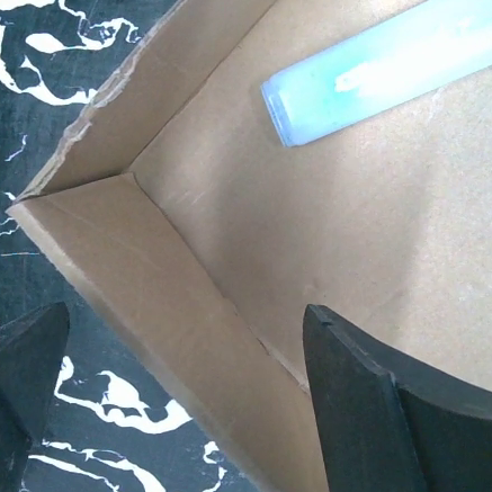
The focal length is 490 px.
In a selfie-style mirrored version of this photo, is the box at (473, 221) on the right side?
no
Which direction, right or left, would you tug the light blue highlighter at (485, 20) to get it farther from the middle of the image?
right
